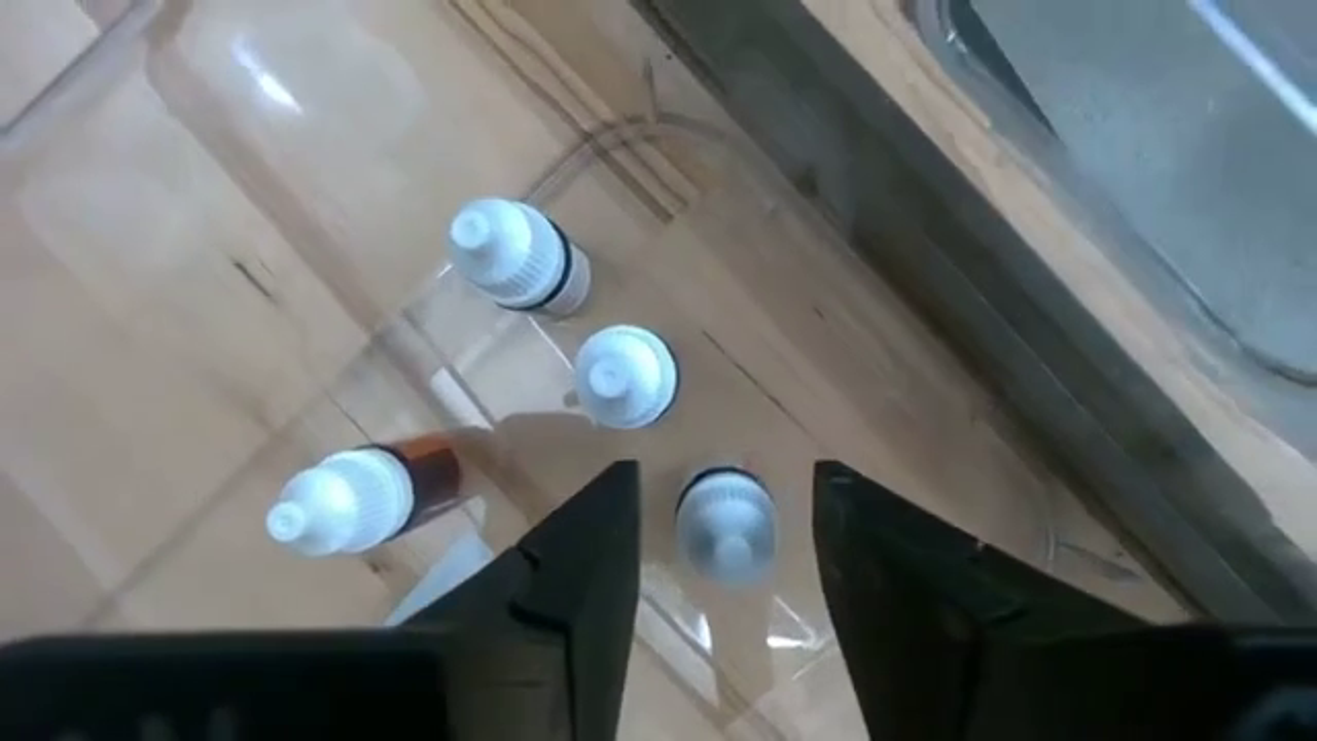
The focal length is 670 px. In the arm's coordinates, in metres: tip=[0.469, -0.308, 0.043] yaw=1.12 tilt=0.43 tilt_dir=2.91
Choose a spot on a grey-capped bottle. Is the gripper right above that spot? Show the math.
Grey-capped bottle: pixel (723, 519)
Going straight down, the gripper lands at: (734, 485)
Error right in the image ≈ -0.001 m
Error up in the image ≈ -0.004 m
Image right, in the arm's axes = (cos(yaw), sin(yaw)) = (cos(1.12), sin(1.12)) = (0.436, 0.900)
Image up, in the arm's axes = (-sin(yaw), cos(yaw)) = (-0.900, 0.436)
Move = error right × image right + error up × image up = -0.001 × (0.436, 0.900) + (-0.004) × (-0.900, 0.436) = (0.003, -0.003) m
Goal = tip + move = (0.469, -0.308) + (0.003, -0.003) = (0.472, -0.311) m
Length of the move = √(0.003² + (-0.003)²) = 0.004 m
Lined up (within 0.02 m)? 0.004 < 0.02, so yes
